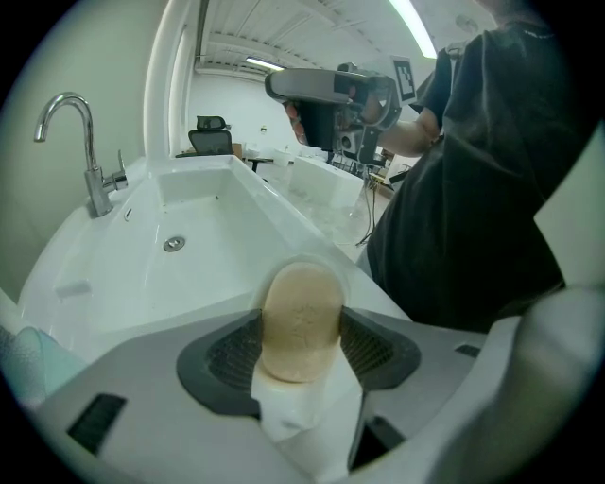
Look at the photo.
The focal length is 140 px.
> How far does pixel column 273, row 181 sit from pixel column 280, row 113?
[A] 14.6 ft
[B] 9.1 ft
[B]
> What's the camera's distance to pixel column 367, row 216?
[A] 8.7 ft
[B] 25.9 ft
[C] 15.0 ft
[A]
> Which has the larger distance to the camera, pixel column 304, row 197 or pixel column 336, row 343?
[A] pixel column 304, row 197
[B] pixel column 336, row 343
[A]
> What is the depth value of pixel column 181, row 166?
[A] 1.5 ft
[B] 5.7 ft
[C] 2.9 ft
[A]
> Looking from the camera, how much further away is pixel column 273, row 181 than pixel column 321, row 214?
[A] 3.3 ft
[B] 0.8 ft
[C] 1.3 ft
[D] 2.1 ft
[D]
